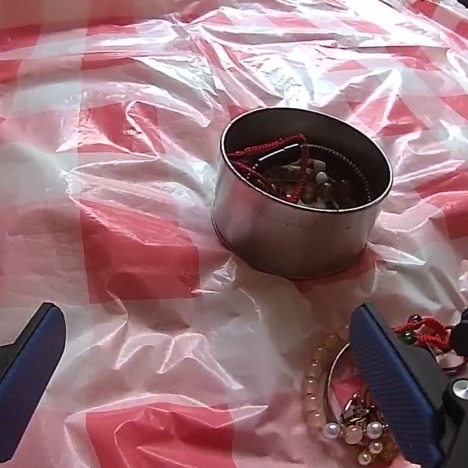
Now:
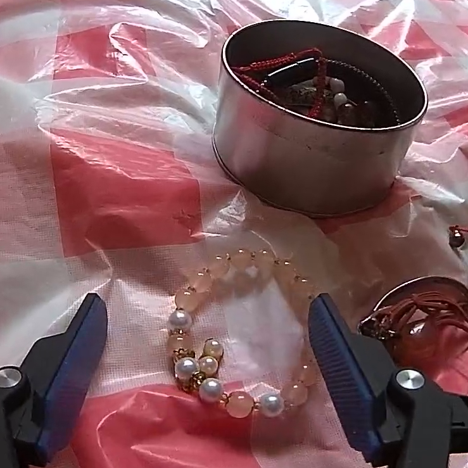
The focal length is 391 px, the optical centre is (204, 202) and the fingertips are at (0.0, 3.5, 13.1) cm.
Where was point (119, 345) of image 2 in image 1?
[132, 372]
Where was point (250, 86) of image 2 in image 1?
[242, 173]
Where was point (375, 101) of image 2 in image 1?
[350, 180]
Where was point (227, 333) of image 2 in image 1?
[217, 367]
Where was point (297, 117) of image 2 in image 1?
[277, 201]
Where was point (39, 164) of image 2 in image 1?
[70, 229]
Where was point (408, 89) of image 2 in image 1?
[379, 170]
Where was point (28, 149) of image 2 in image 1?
[60, 216]
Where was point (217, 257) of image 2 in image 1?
[211, 309]
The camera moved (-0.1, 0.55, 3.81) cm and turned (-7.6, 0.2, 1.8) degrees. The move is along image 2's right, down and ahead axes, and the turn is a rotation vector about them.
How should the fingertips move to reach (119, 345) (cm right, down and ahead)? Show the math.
Same point in image 1: (132, 372)
Lens distortion: too large to triangulate
Estimated depth ≈ 11.7 cm
Right of the camera ≈ -2.7 cm
Down from the camera ≈ 4.6 cm
Offset = (right, down, depth) − fingertips = (-2.7, 4.6, 11.7) − (0.0, 3.5, 13.1) = (-2.7, 1.1, -1.4) cm
Would the fingertips close on that exact spot? maybe
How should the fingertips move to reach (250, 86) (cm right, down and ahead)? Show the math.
Same point in image 1: (242, 173)
Lens distortion: too large to triangulate
Estimated depth ≈ 16.1 cm
Right of the camera ≈ 2.0 cm
Down from the camera ≈ -5.0 cm
Offset = (right, down, depth) − fingertips = (2.0, -5.0, 16.1) − (0.0, 3.5, 13.1) = (2.0, -8.5, 3.0) cm
Would the fingertips close on that exact spot? no
